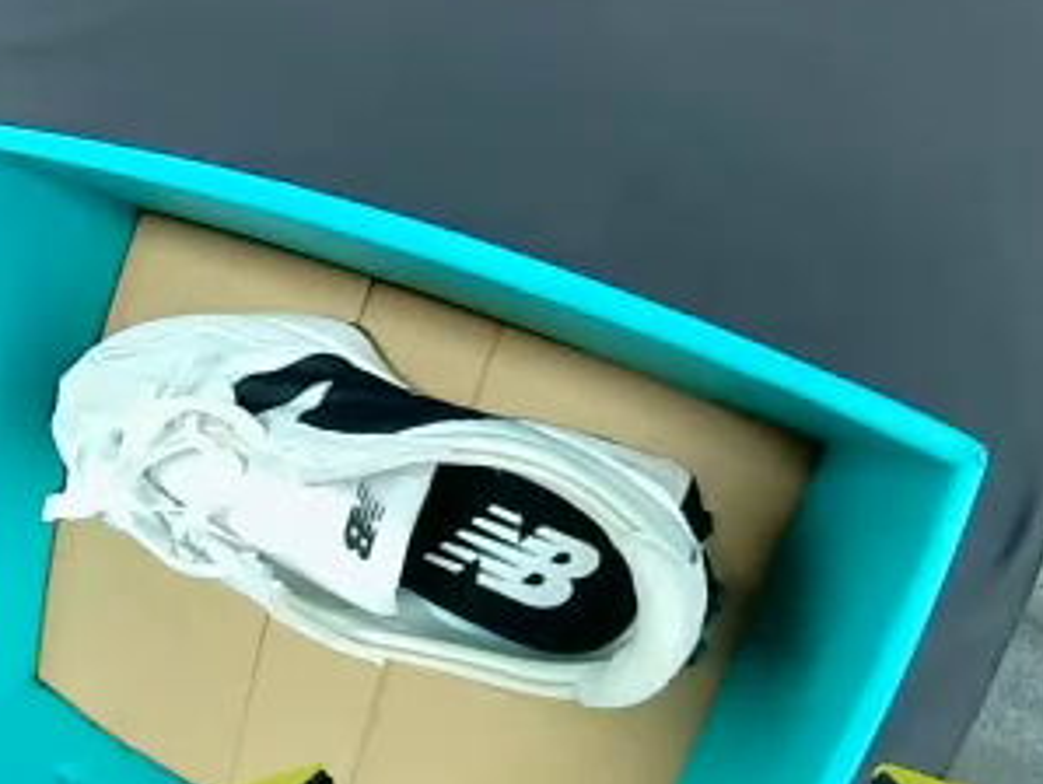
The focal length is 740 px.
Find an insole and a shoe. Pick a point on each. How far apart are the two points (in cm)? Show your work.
Insole: pixel (509, 554), depth ≈ 26.7 cm
Shoe: pixel (407, 526), depth ≈ 22.4 cm
Gap in the image plane ≈ 2.9 cm
Depth gap = 26.7 − 22.4 = 4.3 cm
Distance = √(gap in the image plane² + depth gap²) = √(2.9² + 4.3²) = 5.2 cm
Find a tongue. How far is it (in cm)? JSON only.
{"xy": [337, 533], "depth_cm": 22.4}
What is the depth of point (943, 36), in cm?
29.0
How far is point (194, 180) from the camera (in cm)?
17.3
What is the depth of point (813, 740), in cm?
20.2
